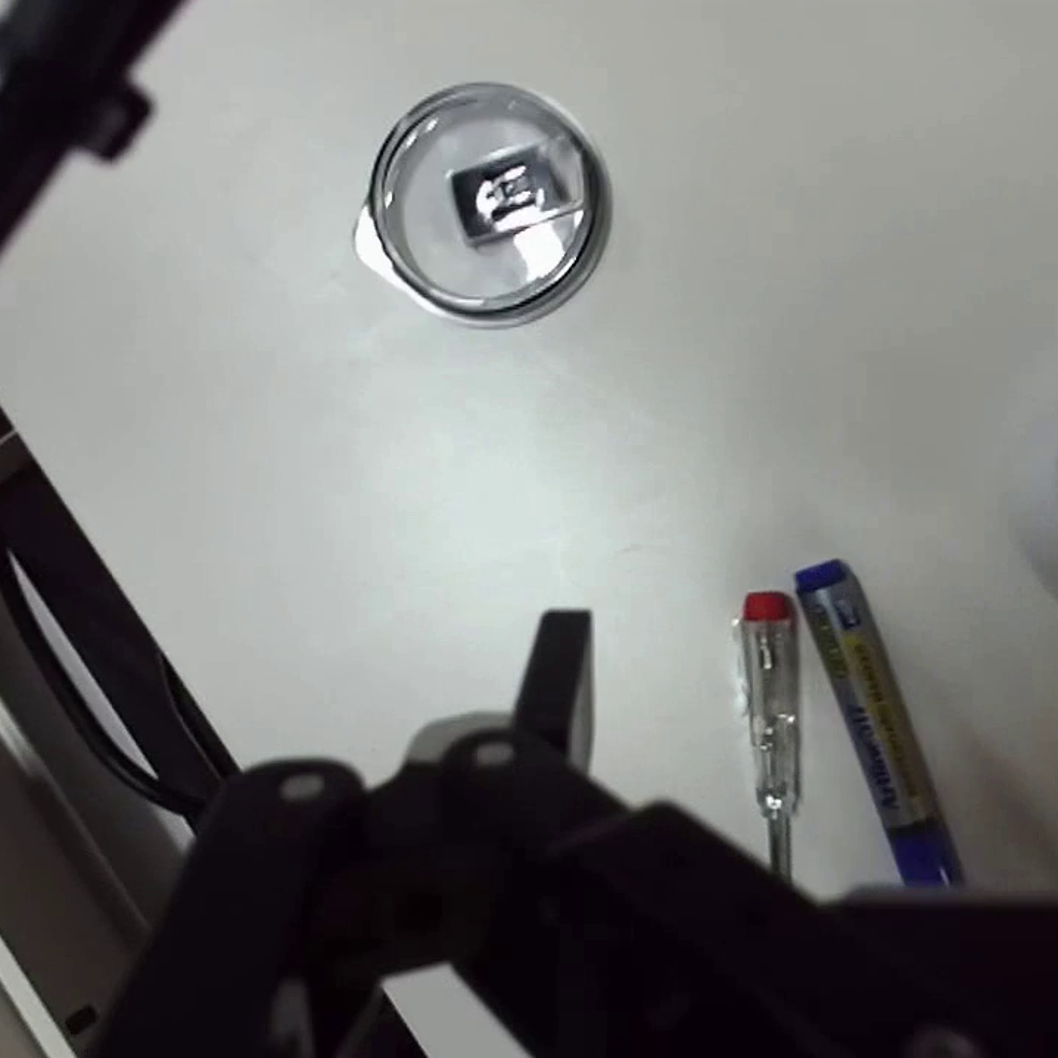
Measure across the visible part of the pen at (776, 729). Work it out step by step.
True span ≈ 9.4 cm
Edge pixels: (760, 591), (792, 856)
Apparent span = √((792 − 760)² + (856 − 591)²) = 267 px
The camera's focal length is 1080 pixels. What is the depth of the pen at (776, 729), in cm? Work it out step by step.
Depth = focal length × true span ÷ apparent span = 1080 × 9.4 ÷ 267 = 38.0 cm
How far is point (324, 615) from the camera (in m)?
0.391
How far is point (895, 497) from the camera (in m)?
0.374
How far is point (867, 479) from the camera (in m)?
0.375
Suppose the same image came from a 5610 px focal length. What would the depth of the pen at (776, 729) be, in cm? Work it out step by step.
Depth = focal length × true span ÷ apparent span = 5610 × 9.4 ÷ 267 = 197.5 cm
